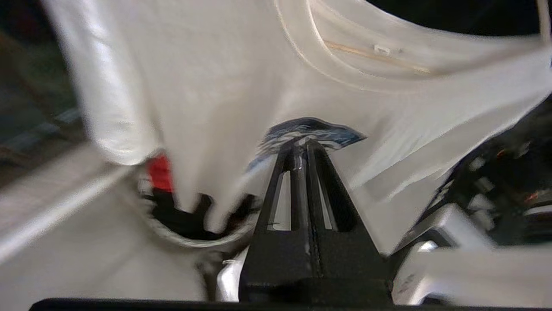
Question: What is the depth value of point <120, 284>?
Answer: Looks like 40.6 inches.

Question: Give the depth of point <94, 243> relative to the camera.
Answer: I'd estimate 41.4 inches.

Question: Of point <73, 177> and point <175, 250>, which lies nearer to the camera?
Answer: Pretty sure it's point <73, 177>.

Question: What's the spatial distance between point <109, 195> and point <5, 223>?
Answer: ~14.0 inches

